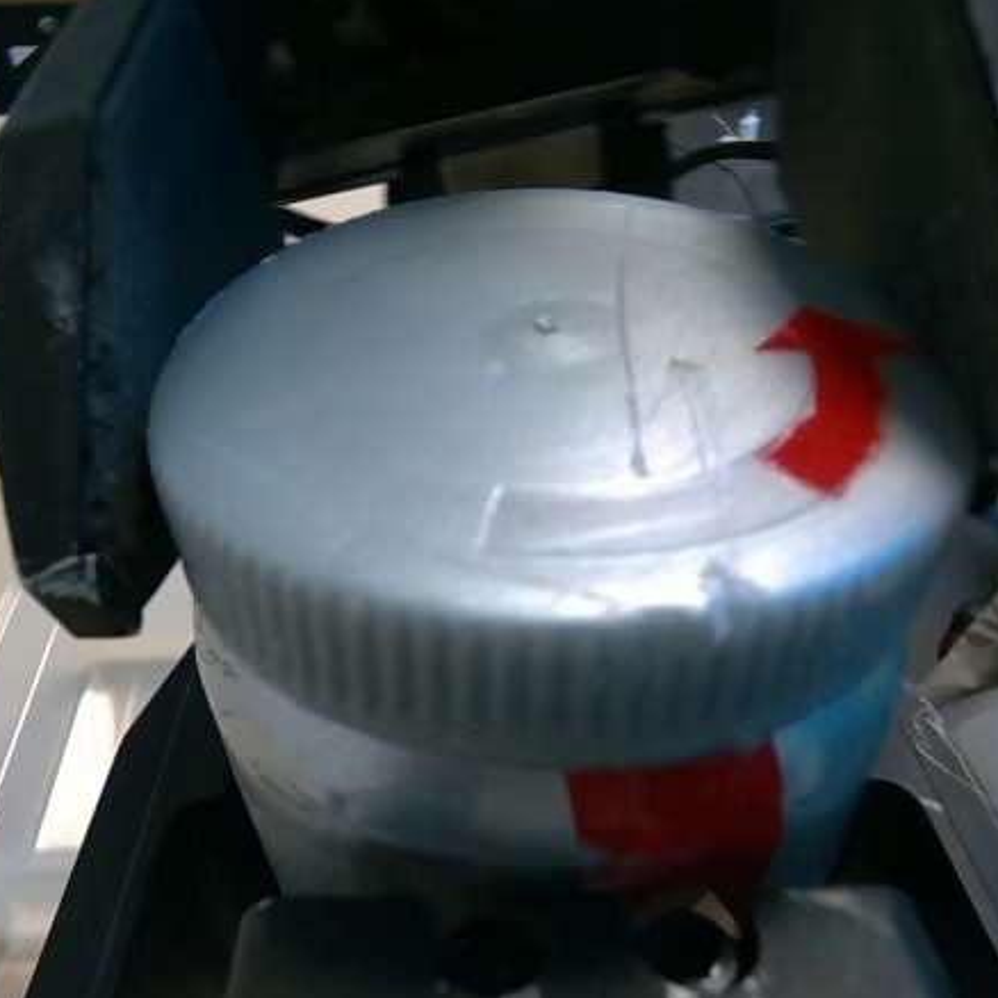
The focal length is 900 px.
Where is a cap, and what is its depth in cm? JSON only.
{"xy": [561, 475], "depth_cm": 6.3}
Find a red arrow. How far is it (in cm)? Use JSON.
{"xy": [835, 440], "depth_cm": 6.4}
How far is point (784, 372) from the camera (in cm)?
6.9
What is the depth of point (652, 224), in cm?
8.5
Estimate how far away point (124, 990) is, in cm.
7.0
